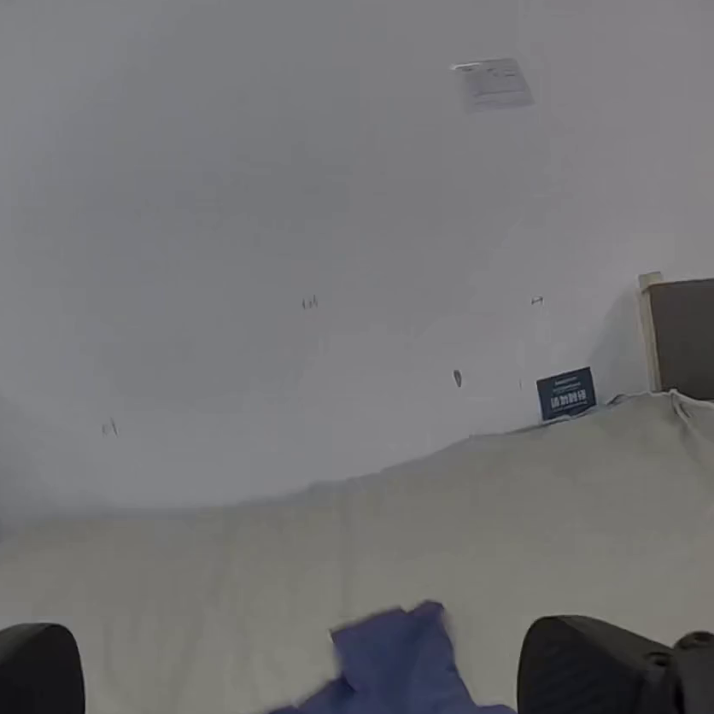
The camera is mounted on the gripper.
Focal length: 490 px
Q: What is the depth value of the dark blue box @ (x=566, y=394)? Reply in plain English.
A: The dark blue box @ (x=566, y=394) appears at a camera distance of 125.7cm.
